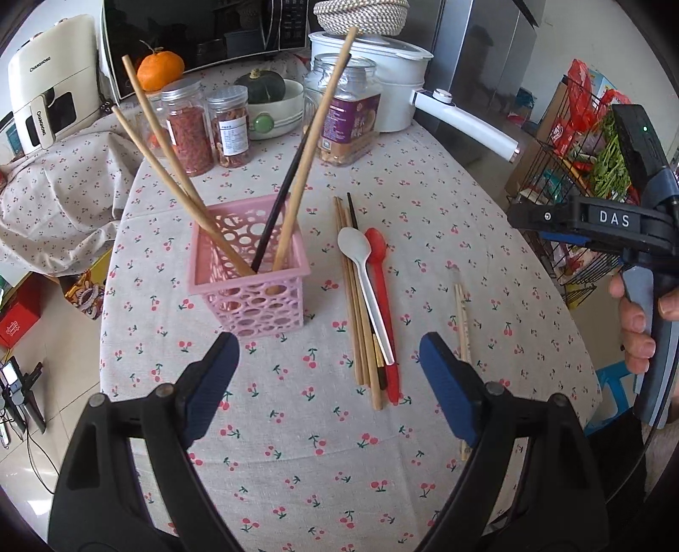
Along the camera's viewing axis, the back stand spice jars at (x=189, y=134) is 11.3 in out.
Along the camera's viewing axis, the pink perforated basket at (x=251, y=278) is 5.8 in out.
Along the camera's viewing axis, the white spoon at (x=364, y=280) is 10.2 in out.
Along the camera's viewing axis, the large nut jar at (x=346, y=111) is 11.6 in out.
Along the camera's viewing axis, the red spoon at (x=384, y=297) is 9.9 in out.
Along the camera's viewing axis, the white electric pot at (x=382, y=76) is 12.9 in out.
